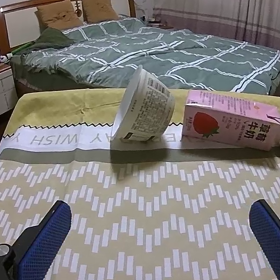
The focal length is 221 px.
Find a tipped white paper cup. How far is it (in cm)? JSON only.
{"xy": [143, 108], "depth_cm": 22.9}
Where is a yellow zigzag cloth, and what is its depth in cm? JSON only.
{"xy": [159, 201], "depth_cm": 19.8}
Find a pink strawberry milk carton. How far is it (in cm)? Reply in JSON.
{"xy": [231, 124], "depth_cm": 25.4}
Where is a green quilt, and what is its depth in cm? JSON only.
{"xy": [159, 58], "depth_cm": 120.1}
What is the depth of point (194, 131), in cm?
27.3
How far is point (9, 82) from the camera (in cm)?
145.6
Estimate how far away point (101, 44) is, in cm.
152.0
